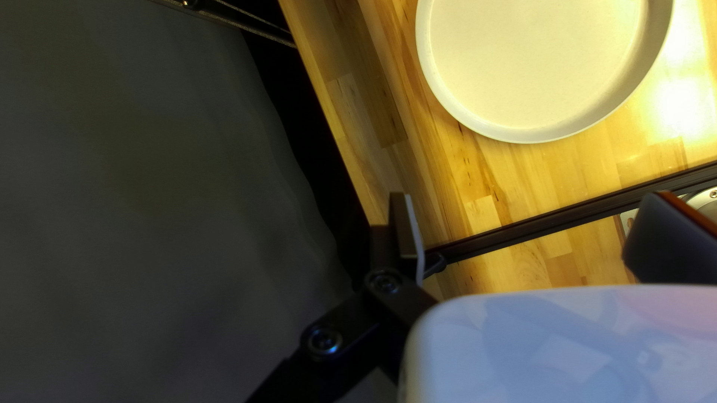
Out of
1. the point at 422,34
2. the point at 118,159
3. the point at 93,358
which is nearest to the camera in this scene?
the point at 93,358

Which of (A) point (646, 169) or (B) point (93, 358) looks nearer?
(B) point (93, 358)

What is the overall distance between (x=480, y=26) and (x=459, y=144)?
12.8cm

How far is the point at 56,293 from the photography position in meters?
0.30

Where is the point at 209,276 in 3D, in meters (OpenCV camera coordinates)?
(-0.155, 0.069, 0.419)

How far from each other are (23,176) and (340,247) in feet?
1.42

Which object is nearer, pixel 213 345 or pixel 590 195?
pixel 213 345

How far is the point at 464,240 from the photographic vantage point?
50.5 cm

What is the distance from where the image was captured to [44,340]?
281mm

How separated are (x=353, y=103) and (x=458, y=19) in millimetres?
144

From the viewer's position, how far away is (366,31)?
0.45m

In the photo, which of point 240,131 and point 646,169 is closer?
point 646,169

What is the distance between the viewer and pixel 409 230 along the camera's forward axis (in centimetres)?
11.9

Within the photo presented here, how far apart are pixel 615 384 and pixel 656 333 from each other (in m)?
0.02

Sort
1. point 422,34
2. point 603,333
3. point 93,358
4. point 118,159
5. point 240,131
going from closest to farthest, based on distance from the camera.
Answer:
point 603,333
point 93,358
point 118,159
point 422,34
point 240,131

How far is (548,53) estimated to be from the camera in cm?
42.6

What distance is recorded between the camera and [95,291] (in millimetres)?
319

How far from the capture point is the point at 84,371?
0.970ft

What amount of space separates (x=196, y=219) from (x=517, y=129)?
36.9cm

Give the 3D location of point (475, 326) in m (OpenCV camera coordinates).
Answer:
(0.022, 0.021, 0.073)

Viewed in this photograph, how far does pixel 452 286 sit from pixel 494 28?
1.022 ft

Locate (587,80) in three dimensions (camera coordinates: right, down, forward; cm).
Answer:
(24.8, -14.0, 42.7)

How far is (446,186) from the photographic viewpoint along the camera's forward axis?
0.49m
